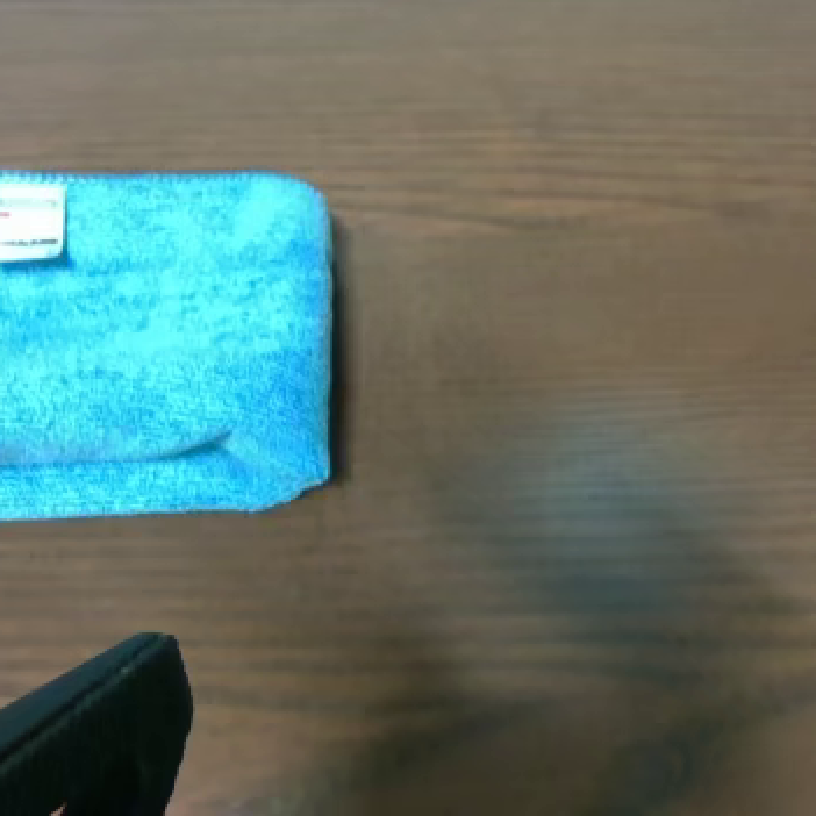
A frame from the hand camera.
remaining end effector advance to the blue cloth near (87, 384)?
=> Approximately 12.0 cm.
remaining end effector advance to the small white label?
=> Approximately 17.3 cm.
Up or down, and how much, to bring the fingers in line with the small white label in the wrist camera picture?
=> Up 1.5 cm.
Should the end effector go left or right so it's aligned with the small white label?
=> Left.
